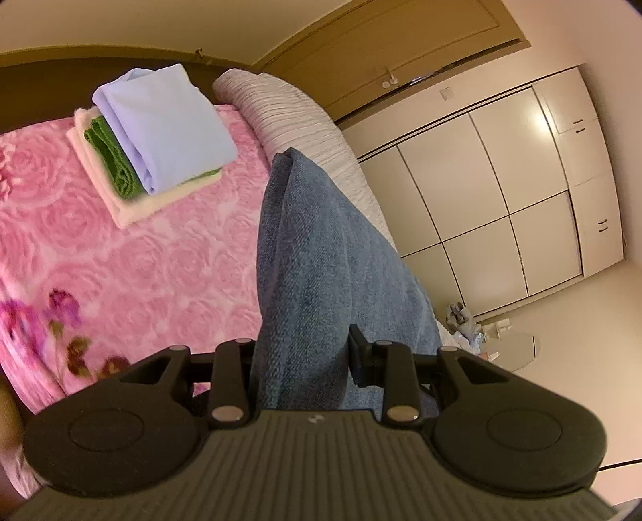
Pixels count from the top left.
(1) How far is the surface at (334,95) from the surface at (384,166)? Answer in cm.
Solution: 67 cm.
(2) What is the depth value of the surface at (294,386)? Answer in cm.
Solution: 9 cm.
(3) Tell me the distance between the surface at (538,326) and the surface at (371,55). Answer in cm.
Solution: 253 cm.
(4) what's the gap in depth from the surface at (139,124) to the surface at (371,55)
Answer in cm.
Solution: 142 cm.
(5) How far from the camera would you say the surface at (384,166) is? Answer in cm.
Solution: 220 cm.
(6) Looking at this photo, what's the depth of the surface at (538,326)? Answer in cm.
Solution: 196 cm.
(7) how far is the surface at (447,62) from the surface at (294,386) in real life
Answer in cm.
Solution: 232 cm.
